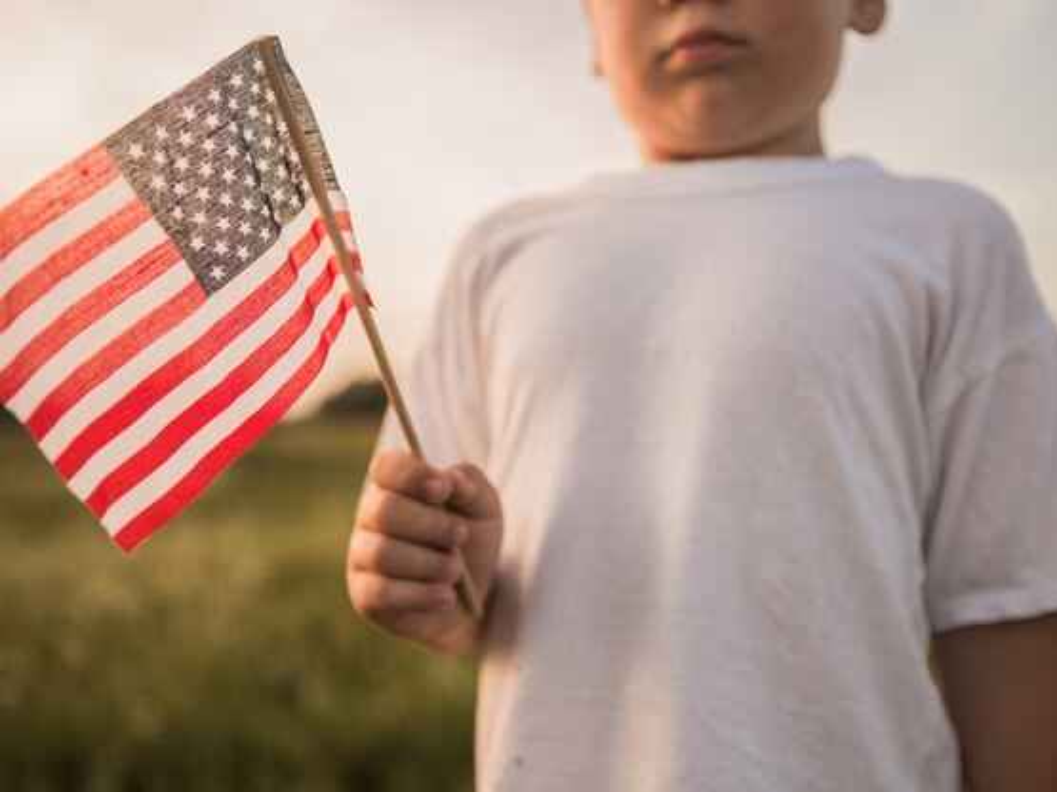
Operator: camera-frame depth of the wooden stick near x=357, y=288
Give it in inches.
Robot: 23.5 inches
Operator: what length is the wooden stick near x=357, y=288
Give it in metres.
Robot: 0.240 metres
